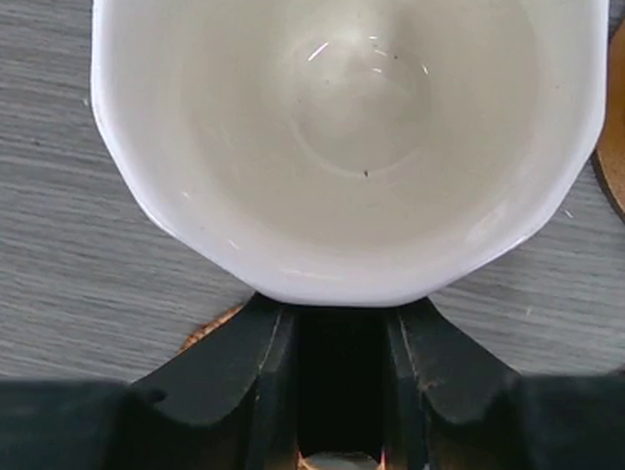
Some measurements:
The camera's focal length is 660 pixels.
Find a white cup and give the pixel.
(x=346, y=39)

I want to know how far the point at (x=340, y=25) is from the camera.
Measured from the camera, the point at (x=340, y=25) is 5.1 inches away.

